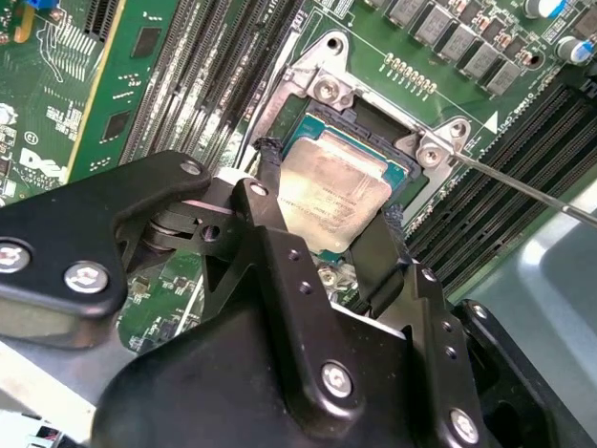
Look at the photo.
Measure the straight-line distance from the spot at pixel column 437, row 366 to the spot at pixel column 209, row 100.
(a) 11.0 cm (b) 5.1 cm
(a) 11.0 cm
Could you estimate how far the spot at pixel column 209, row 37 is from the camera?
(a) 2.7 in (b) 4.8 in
(b) 4.8 in
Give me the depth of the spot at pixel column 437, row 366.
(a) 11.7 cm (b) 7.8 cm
(b) 7.8 cm
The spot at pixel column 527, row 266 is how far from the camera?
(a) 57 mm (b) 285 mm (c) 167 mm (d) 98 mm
(c) 167 mm
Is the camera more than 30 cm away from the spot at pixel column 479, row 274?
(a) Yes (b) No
(b) No
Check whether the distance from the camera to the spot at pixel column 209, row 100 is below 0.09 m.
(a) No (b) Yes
(a) No
